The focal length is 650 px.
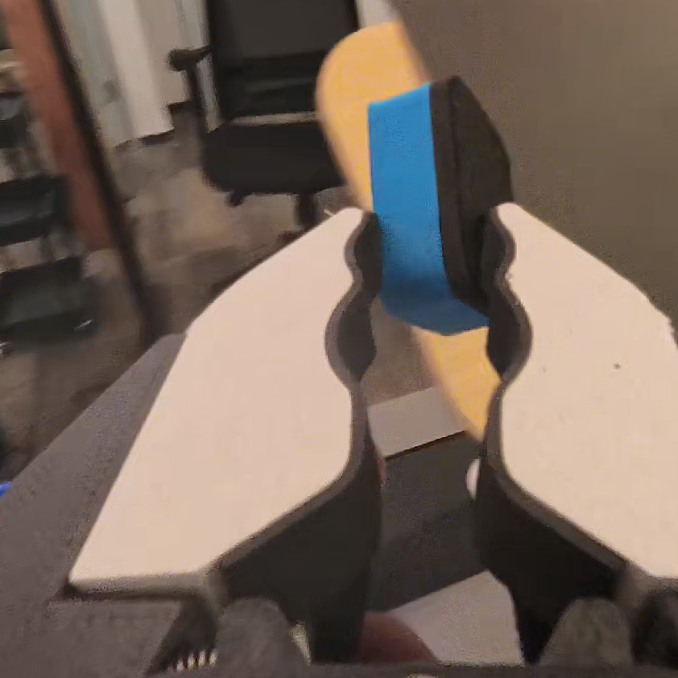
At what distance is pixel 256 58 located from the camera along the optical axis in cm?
189.3

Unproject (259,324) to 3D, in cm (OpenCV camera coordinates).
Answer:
(-1.1, -0.3, 9.7)

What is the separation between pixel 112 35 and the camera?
3.405 meters

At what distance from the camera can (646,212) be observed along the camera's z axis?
0.325 metres

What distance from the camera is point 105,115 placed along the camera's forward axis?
384.0 centimetres

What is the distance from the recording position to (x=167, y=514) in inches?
2.90

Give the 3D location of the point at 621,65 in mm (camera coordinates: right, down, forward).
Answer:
(170, -165, 353)

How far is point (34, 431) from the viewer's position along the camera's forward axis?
1818 mm

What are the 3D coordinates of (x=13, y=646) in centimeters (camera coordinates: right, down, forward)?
(-2.8, 2.6, 6.5)

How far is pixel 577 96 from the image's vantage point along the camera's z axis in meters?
0.340

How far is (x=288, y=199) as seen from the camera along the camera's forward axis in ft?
9.460

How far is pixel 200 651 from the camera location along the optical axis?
7.0cm
